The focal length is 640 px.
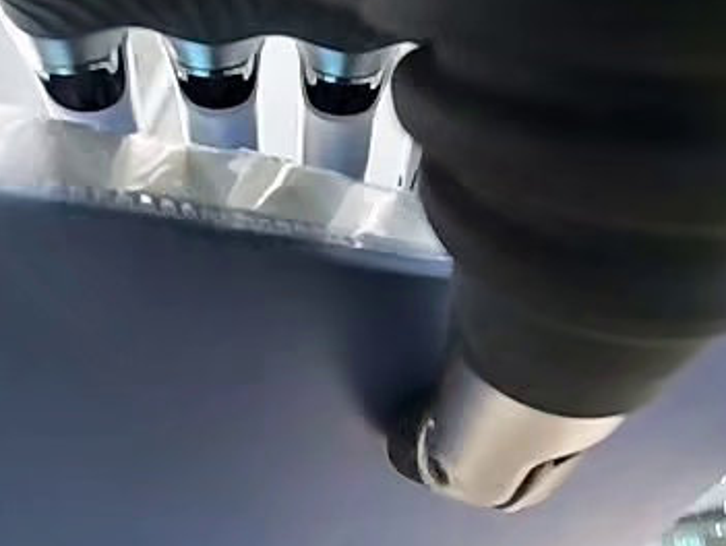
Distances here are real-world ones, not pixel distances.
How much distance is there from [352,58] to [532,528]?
12.6cm

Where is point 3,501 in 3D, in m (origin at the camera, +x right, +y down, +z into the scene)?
(-0.056, 0.035, 0.091)

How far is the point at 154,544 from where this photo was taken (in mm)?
112

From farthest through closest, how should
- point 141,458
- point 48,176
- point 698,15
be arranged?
1. point 141,458
2. point 48,176
3. point 698,15

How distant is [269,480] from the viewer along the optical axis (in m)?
0.120

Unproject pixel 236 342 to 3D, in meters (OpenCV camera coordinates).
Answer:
(-0.019, 0.011, 0.098)

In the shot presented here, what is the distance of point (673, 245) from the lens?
68 mm

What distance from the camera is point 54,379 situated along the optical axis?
0.086 metres

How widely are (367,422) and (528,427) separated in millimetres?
34

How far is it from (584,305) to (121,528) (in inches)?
3.30

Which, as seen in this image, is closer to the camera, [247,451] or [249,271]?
[249,271]

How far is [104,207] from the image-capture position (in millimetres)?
78

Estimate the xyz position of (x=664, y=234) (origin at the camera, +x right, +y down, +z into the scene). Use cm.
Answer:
(2.8, -0.3, 6.8)

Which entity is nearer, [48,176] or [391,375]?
[48,176]

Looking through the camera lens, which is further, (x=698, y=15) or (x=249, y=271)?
(x=249, y=271)

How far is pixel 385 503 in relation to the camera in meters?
0.141

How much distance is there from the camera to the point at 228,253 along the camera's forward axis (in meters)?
0.089

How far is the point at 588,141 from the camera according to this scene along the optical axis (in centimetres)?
6.9

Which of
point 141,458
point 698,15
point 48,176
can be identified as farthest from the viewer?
point 141,458

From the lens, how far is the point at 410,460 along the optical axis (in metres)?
0.124

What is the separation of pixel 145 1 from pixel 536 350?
2.67 inches

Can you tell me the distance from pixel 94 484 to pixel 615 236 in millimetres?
83

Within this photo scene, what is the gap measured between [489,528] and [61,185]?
135mm
